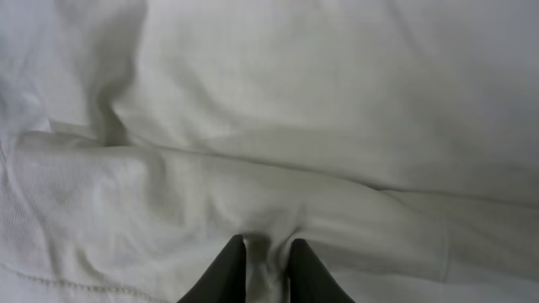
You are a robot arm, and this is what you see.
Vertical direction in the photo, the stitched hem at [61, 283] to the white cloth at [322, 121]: up.
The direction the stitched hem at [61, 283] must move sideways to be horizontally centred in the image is right.
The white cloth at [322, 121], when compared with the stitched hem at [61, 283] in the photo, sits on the right.
